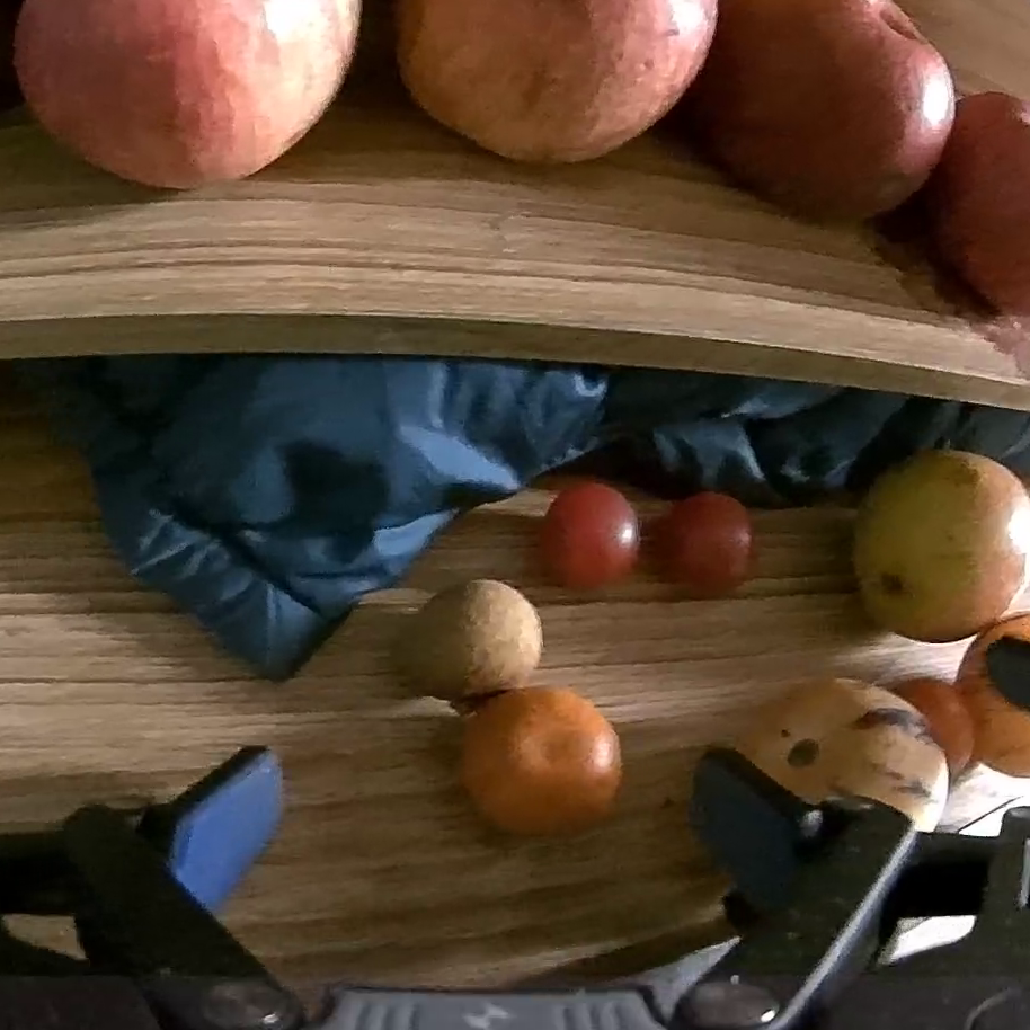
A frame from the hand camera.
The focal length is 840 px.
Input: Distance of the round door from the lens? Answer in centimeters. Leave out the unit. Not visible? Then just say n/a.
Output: n/a
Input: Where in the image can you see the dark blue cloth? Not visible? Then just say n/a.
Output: (302, 499)
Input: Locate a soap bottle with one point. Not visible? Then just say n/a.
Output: n/a
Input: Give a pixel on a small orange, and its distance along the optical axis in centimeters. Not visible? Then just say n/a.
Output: (541, 761), 15.9 cm
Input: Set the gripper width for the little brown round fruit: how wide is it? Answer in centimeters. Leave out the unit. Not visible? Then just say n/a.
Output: 3.3
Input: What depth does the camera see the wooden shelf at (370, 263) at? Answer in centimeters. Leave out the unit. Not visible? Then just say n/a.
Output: 14.7
